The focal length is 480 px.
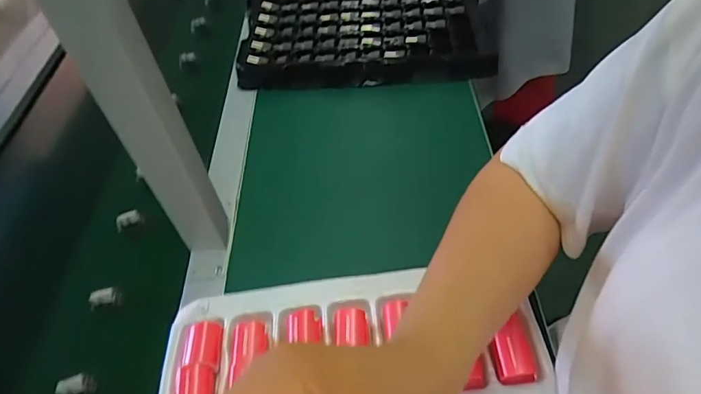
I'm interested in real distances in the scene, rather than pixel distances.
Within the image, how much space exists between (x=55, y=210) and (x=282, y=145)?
0.946 feet

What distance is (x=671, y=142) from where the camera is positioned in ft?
0.821

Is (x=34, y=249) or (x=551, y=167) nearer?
(x=551, y=167)

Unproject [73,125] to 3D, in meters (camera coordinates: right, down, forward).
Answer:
(-0.285, -0.074, 0.507)

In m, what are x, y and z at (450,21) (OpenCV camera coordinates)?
(0.152, -0.265, 0.716)

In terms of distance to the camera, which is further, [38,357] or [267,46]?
[267,46]

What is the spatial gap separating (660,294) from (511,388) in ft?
0.616

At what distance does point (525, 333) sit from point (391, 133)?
377 mm

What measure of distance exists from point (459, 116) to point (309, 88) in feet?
0.705

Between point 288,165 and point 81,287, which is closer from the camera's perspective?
point 81,287

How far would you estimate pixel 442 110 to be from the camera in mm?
667

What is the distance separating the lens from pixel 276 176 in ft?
2.384

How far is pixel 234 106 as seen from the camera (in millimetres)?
703

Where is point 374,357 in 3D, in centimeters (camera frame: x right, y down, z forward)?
(1.2, 7.6, 23.0)

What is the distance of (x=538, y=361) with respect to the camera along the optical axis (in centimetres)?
37.8

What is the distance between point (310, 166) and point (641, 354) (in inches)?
21.57

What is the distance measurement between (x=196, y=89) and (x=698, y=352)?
74.6cm

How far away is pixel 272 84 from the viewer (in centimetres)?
66.9

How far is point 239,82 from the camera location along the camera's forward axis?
0.682 meters

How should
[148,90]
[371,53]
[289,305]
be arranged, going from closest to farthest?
[148,90], [289,305], [371,53]

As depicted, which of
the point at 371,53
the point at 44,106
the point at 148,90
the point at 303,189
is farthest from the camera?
the point at 303,189

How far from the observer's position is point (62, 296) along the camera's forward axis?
575mm

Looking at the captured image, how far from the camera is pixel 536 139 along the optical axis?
0.361 metres
